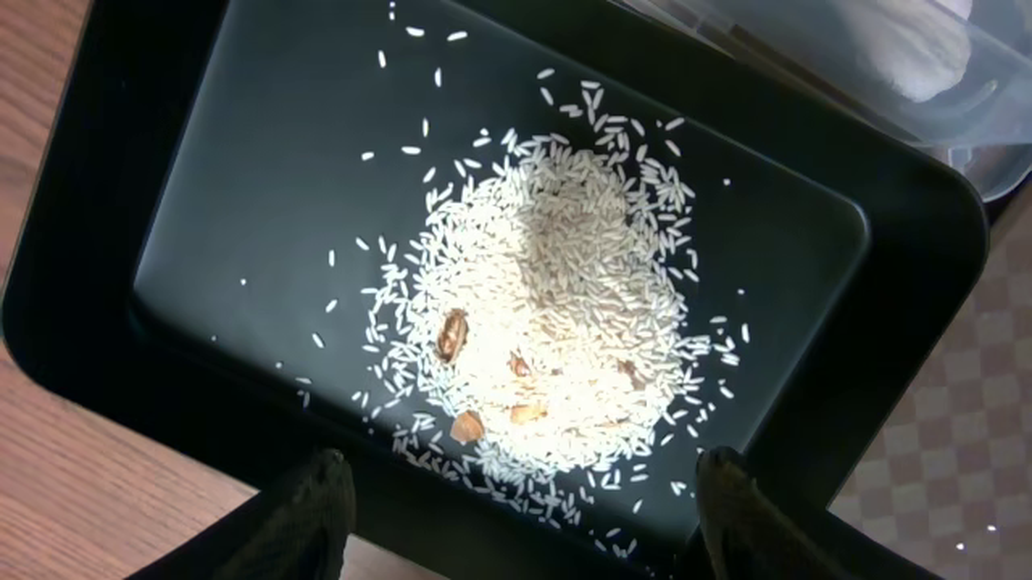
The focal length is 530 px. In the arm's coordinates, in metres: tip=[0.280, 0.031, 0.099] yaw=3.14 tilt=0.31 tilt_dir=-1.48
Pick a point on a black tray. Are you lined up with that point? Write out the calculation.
Black tray: at (242, 192)
Going straight down, the gripper lands at: (525, 341)
Offset right in the image ≈ -0.110 m
Offset up in the image ≈ 0.055 m
Image right, in the arm's axes = (cos(yaw), sin(yaw)) = (cos(3.14), sin(3.14)) = (-1.000, 0.002)
Image up, in the arm's axes = (-sin(yaw), cos(yaw)) = (-0.002, -1.000)
Move = offset right × image right + offset up × image up = -0.110 × (-1.000, 0.002) + 0.055 × (-0.002, -1.000) = (0.110, -0.055) m
Target = tip + move = (0.280, 0.031) + (0.110, -0.055) = (0.390, -0.024) m
Length of the move = √(0.110² + (-0.055)²) = 0.123 m
Lined up (within 0.02 m)? 0.123 ≥ 0.02, so no
